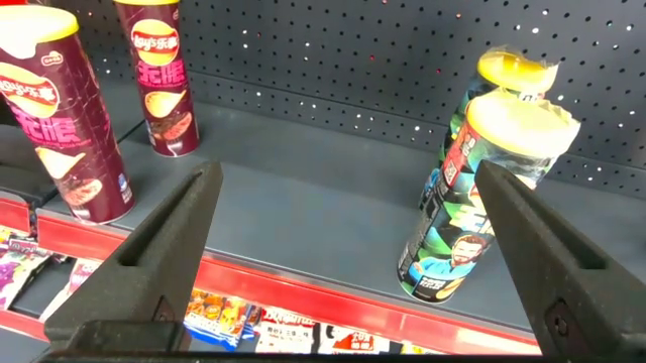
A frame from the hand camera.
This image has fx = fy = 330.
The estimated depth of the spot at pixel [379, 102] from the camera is fifty-four centimetres.
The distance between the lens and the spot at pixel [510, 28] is forty-four centimetres.
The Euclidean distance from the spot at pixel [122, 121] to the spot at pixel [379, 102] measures forty-one centimetres.
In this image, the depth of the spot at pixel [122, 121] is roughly fifty-four centimetres.
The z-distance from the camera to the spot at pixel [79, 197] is thirty-five centimetres.
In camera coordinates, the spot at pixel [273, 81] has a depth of fifty-five centimetres.
